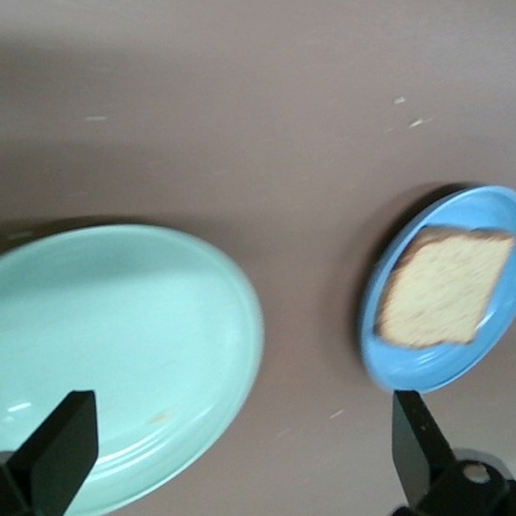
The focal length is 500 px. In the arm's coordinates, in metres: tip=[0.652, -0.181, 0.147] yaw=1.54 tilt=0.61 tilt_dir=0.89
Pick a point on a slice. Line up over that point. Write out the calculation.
Slice: pixel (445, 285)
Where the gripper would land: (135, 234)
Offset right in the image: about 0.232 m
Offset up in the image: about -0.104 m
Image right, in the arm's axes = (cos(yaw), sin(yaw)) = (cos(1.54), sin(1.54)) = (0.031, 1.000)
Image up, in the arm's axes = (-sin(yaw), cos(yaw)) = (-1.000, 0.031)
Move = offset right * image right + offset up * image up = 0.232 * (0.031, 1.000) + (-0.104) * (-1.000, 0.031) = (0.111, 0.229) m
Target = tip + move = (0.652, -0.181) + (0.111, 0.229) = (0.763, 0.048) m
Length of the move = sqrt(0.111^2 + 0.229^2) = 0.254 m
Lined up already (within 0.02 m)? 0.254 >= 0.02, so no
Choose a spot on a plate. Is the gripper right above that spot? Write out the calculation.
Plate: pixel (505, 226)
Where the gripper would land: (135, 234)
Offset right in the image: about 0.307 m
Offset up in the image: about -0.075 m
Image right, in the arm's axes = (cos(yaw), sin(yaw)) = (cos(1.54), sin(1.54)) = (0.031, 1.000)
Image up, in the arm's axes = (-sin(yaw), cos(yaw)) = (-1.000, 0.031)
Move = offset right * image right + offset up * image up = 0.307 * (0.031, 1.000) + (-0.075) * (-1.000, 0.031) = (0.085, 0.305) m
Target = tip + move = (0.652, -0.181) + (0.085, 0.305) = (0.737, 0.124) m
Length of the move = sqrt(0.085^2 + 0.305^2) = 0.317 m
Lined up (within 0.02 m)? 0.317 >= 0.02, so no
